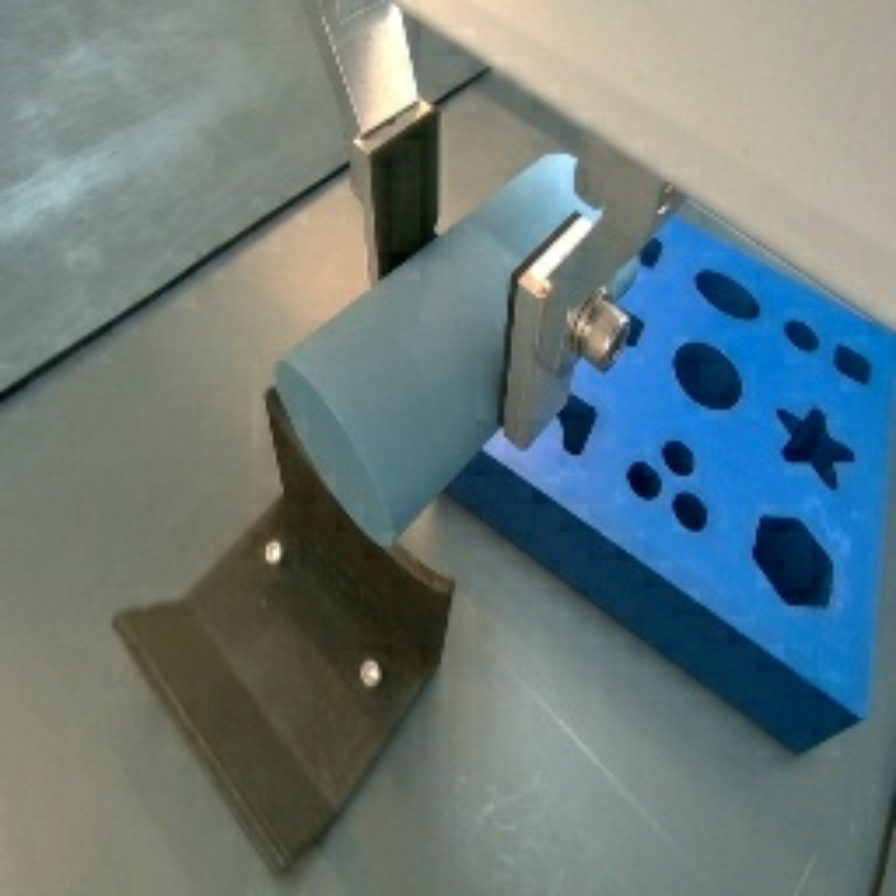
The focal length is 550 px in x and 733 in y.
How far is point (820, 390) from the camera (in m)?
0.34
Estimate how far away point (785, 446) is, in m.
0.32
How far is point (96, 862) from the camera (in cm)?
24.1
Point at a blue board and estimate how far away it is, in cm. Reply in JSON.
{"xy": [719, 474], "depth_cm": 30.4}
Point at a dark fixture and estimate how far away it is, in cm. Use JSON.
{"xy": [302, 670], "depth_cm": 28.0}
